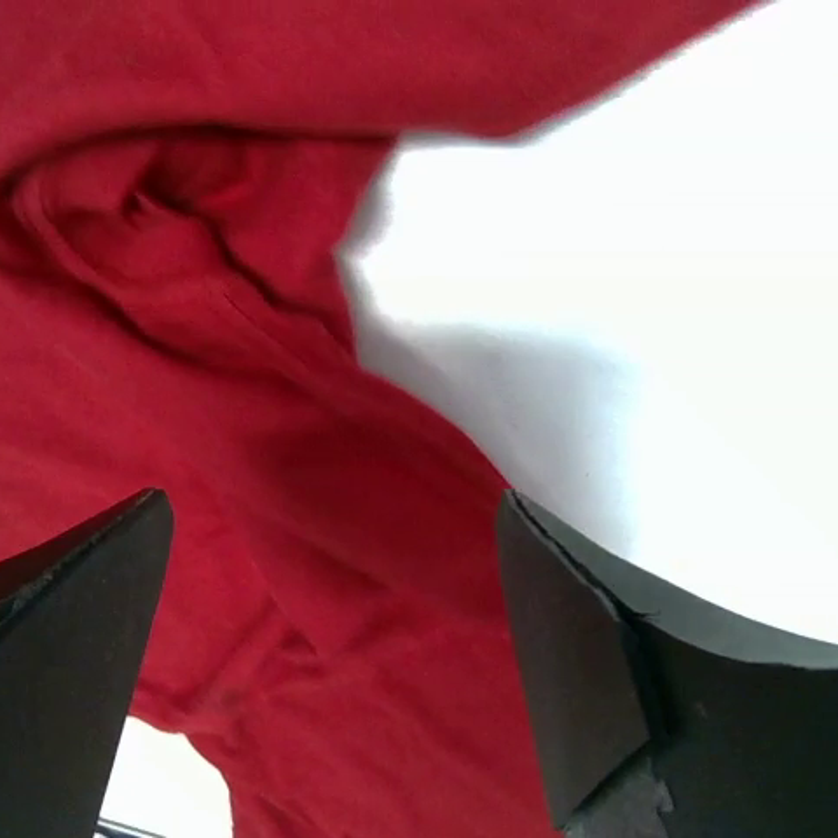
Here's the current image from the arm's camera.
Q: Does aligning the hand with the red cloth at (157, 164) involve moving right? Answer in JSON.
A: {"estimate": false}
